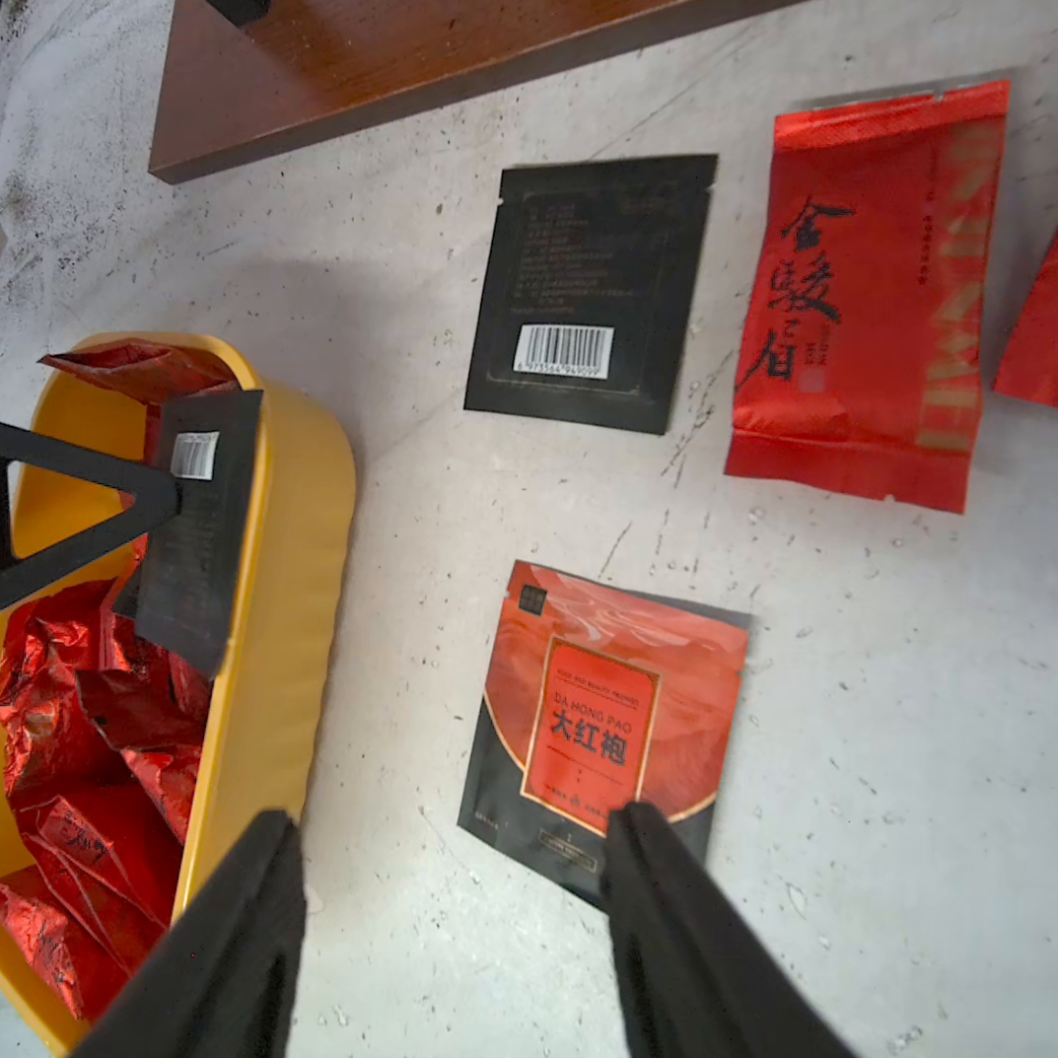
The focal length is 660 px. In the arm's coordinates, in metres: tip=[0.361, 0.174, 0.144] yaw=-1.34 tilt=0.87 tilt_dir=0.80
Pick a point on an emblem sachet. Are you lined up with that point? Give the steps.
Emblem sachet: at (609, 716)
Spot straight below the gripper: (678, 738)
Offset right in the image ≈ -0.019 m
Offset up in the image ≈ 0.005 m
Image right, in the arm's axes = (cos(yaw), sin(yaw)) = (cos(-1.34), sin(-1.34)) = (0.229, -0.973)
Image up, in the arm's axes = (-sin(yaw), cos(yaw)) = (0.973, 0.229)
Move = offset right · image right + offset up · image up = -0.019 · (0.229, -0.973) + 0.005 · (0.973, 0.229) = (0.001, 0.020) m
New position = tip + move = (0.361, 0.174) + (0.001, 0.020) = (0.362, 0.194) m
Distance to move = √(0.001² + 0.020²) = 0.02002 m
Lined up (within 0.02 m)? 0.02002 ≥ 0.02, so no
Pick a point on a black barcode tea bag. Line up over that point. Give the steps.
Black barcode tea bag: at (200, 519)
Spot straight below the gripper: (678, 738)
Offset right in the image ≈ -0.143 m
Offset up in the image ≈ 0.063 m
Image right, in the arm's axes = (cos(yaw), sin(yaw)) = (cos(-1.34), sin(-1.34)) = (0.229, -0.973)
Image up, in the arm's axes = (-sin(yaw), cos(yaw)) = (0.973, 0.229)
Move = offset right · image right + offset up · image up = -0.143 · (0.229, -0.973) + 0.063 · (0.973, 0.229) = (0.029, 0.154) m
New position = tip + move = (0.361, 0.174) + (0.029, 0.154) = (0.390, 0.328) m
Distance to move = √(0.029² + 0.154²) = 0.157 m
Lined up before moving (within 0.02 m)? 0.157 ≥ 0.02, so no
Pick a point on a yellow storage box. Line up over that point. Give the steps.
Yellow storage box: at (294, 602)
Spot straight below the gripper: (678, 738)
Offset right in the image ≈ -0.124 m
Offset up in the image ≈ 0.037 m
Image right, in the arm's axes = (cos(yaw), sin(yaw)) = (cos(-1.34), sin(-1.34)) = (0.229, -0.973)
Image up, in the arm's axes = (-sin(yaw), cos(yaw)) = (0.973, 0.229)
Move = offset right · image right + offset up · image up = -0.124 · (0.229, -0.973) + 0.037 · (0.973, 0.229) = (0.008, 0.129) m
New position = tip + move = (0.361, 0.174) + (0.008, 0.129) = (0.369, 0.303) m
Distance to move = √(0.008² + 0.129²) = 0.129 m
Lined up before moving (within 0.02 m)? 0.129 ≥ 0.02, so no
